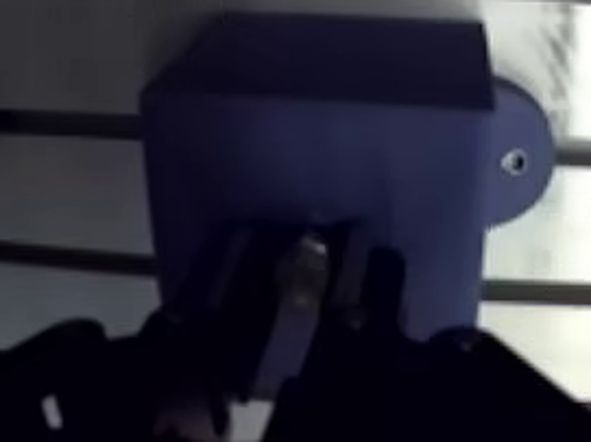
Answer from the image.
what depth is the point at 11,244 at -> about 29.3 cm
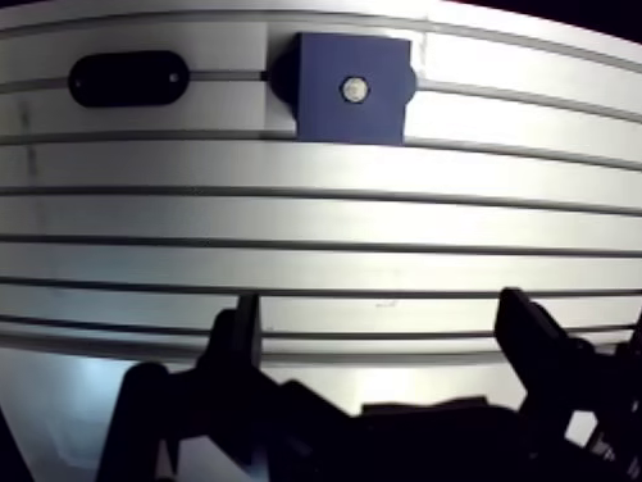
what depth is the point at 50,128 at -> about 37.9 cm
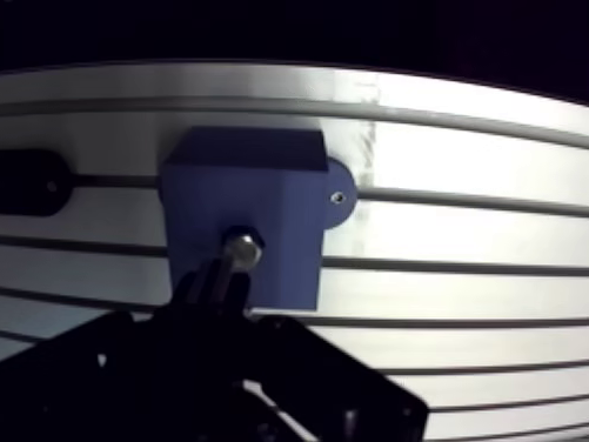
what depth is the point at 456,196 at -> about 27.6 cm
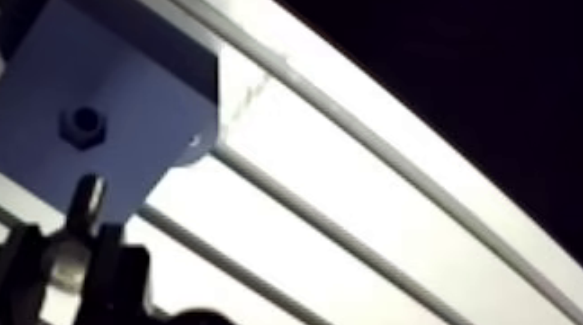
what depth is the point at 337,320 at -> about 38.4 cm
